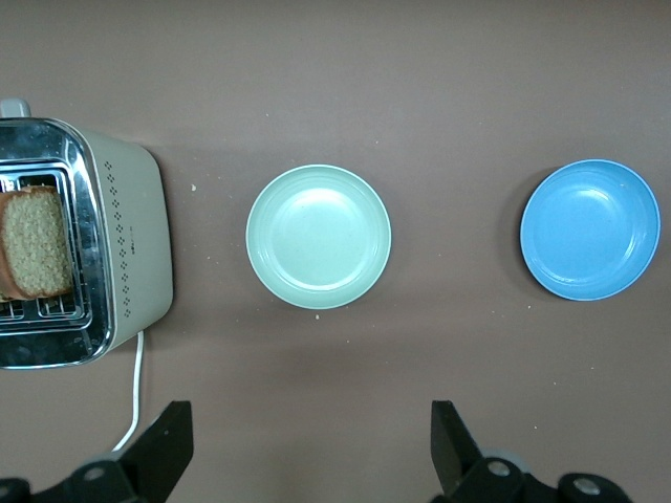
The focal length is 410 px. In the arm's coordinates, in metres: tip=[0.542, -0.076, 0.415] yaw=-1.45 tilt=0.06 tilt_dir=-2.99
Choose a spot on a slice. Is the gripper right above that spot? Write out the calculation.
Slice: pixel (36, 267)
Going straight down, the gripper lands at: (331, 256)
Error right in the picture ≈ -0.273 m
Error up in the picture ≈ 0.025 m, ignoring height (the point only appears below the landing spot because of the viewpoint)
Picture right, in the arm's axes = (cos(yaw), sin(yaw)) = (cos(-1.45), sin(-1.45)) = (0.121, -0.993)
Picture up, in the arm's axes = (-sin(yaw), cos(yaw)) = (0.993, 0.121)
Move = error right · picture right + error up · picture up = -0.273 · (0.121, -0.993) + 0.025 · (0.993, 0.121) = (-0.008, 0.274) m
Target = tip + move = (0.542, -0.076) + (-0.008, 0.274) = (0.534, 0.198) m
Length of the move = √((-0.008)² + 0.274²) = 0.274 m
Lined up (within 0.02 m)? 0.274 ≥ 0.02, so no
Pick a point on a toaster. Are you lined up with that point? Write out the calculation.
Toaster: pixel (106, 178)
Going straight down, the gripper lands at: (331, 256)
Error right in the picture ≈ -0.225 m
Error up in the picture ≈ 0.108 m
Picture right, in the arm's axes = (cos(yaw), sin(yaw)) = (cos(-1.45), sin(-1.45)) = (0.121, -0.993)
Picture up, in the arm's axes = (-sin(yaw), cos(yaw)) = (0.993, 0.121)
Move = error right · picture right + error up · picture up = -0.225 · (0.121, -0.993) + 0.108 · (0.993, 0.121) = (0.080, 0.236) m
Target = tip + move = (0.542, -0.076) + (0.080, 0.236) = (0.622, 0.160) m
Length of the move = √(0.080² + 0.236²) = 0.249 m
Lined up (within 0.02 m)? 0.249 ≥ 0.02, so no
